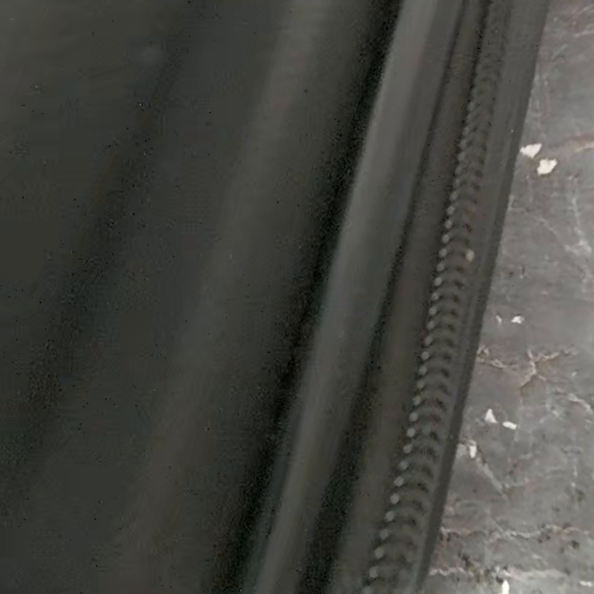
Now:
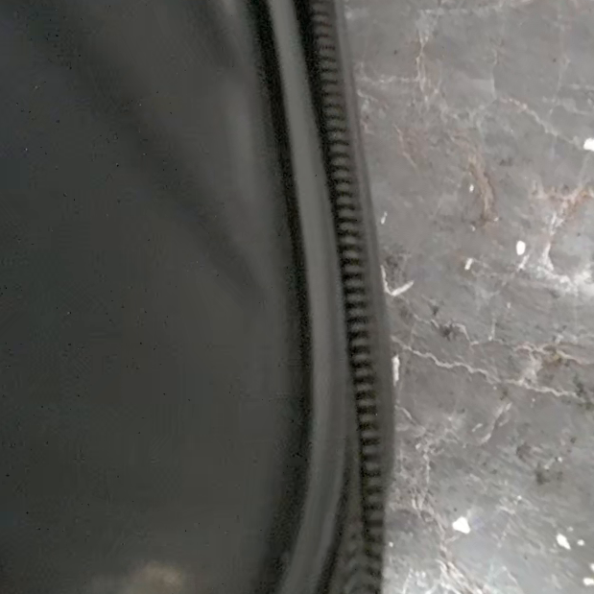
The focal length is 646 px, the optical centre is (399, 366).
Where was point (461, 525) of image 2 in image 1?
out of view
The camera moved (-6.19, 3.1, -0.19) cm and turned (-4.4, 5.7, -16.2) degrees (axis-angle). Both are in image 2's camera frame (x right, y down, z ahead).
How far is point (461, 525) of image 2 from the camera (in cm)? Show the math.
Match in image 1: out of view, so can't triangulate
Depth by eye ≈ 17.3 cm
